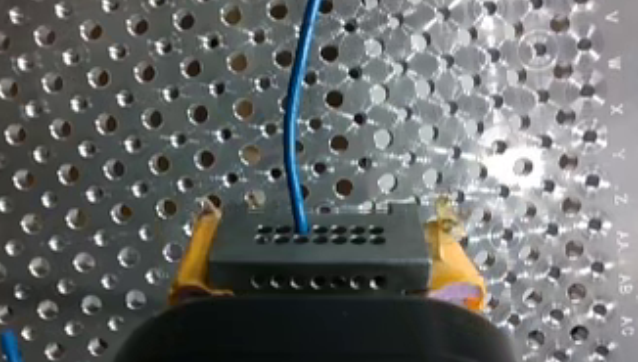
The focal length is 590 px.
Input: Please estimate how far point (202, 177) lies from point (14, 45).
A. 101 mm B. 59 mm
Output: A
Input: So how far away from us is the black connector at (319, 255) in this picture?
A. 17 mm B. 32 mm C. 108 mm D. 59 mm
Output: C
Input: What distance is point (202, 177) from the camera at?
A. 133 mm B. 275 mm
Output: B
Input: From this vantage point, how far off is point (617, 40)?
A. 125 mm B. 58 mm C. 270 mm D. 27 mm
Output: C
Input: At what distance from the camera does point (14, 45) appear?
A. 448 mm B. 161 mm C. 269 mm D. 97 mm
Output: C
